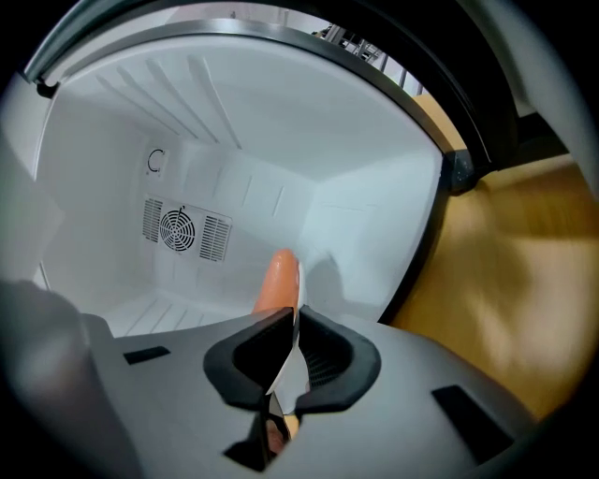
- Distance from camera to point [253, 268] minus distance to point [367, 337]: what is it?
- ~21.8 cm
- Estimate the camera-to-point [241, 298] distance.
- ~28.9 cm
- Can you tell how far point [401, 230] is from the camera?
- ~8.9 cm
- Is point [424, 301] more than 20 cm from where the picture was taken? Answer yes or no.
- no
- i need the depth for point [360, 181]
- ~14.1 cm
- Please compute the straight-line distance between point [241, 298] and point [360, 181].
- ~31.6 cm
